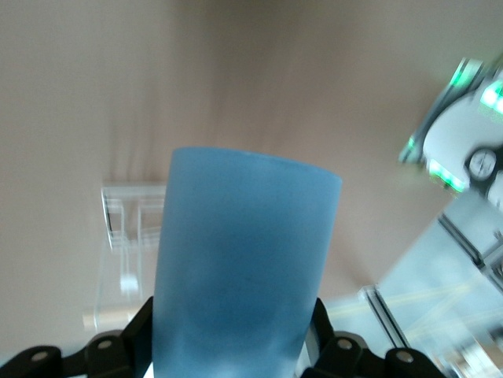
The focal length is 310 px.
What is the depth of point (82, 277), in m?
0.574
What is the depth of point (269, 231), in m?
0.102
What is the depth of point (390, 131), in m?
0.527
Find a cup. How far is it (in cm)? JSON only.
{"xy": [244, 260], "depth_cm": 10.2}
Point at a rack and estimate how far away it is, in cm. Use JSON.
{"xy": [126, 245], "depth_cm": 54.3}
